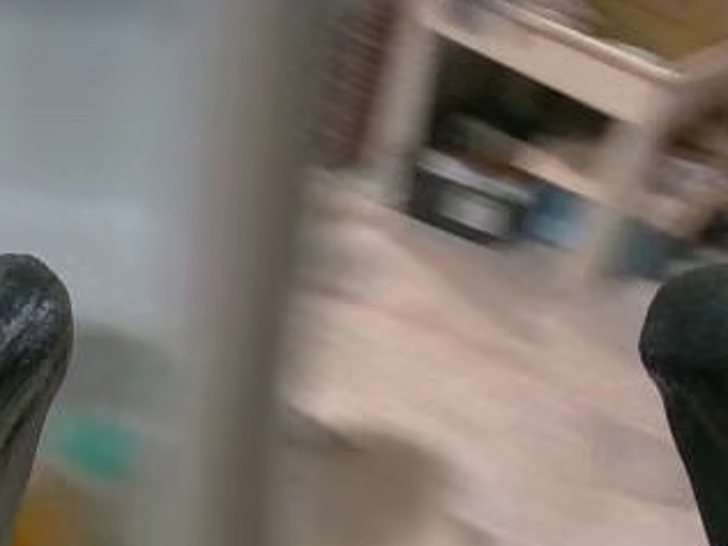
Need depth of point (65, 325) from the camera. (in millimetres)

I'd estimate 99 mm.

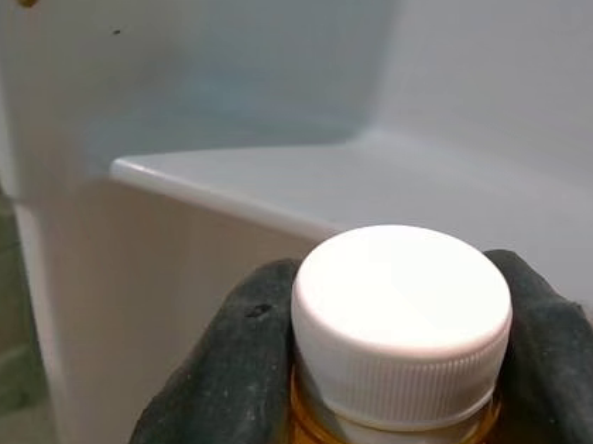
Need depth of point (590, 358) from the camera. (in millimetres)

I'd estimate 61 mm.

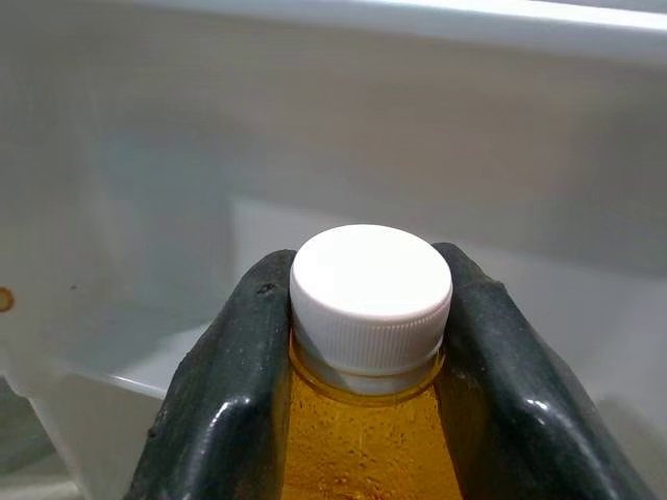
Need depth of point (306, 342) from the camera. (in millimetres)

I'd estimate 70 mm.

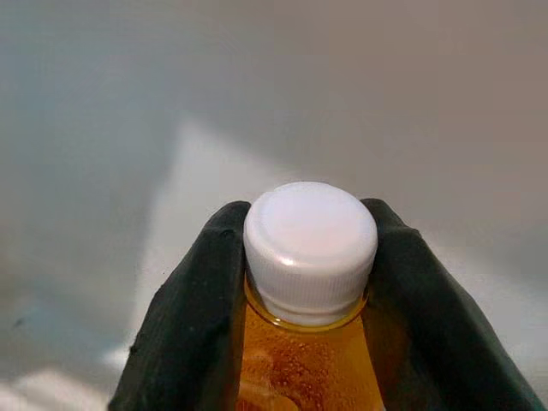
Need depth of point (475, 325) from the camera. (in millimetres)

I'd estimate 57 mm.

